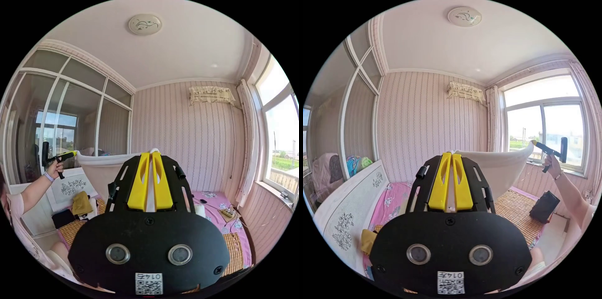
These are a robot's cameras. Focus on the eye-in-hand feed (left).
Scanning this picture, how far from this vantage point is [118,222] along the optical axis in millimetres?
42

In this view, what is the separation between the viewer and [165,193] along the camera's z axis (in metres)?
0.07

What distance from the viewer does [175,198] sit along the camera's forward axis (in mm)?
61

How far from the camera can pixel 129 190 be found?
0.223 ft

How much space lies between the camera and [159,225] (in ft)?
0.14

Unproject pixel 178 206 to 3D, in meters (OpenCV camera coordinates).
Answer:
(0.021, 0.040, 0.055)

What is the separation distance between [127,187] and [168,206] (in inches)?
1.48

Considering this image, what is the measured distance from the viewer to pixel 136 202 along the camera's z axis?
6.0 centimetres

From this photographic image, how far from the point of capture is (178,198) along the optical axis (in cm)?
6.1

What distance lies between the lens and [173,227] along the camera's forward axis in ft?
0.13

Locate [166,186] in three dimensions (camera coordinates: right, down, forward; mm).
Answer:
(14, 30, 71)

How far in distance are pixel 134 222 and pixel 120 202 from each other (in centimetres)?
2.1

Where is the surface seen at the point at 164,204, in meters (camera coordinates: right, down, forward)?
(0.011, 0.039, 0.058)
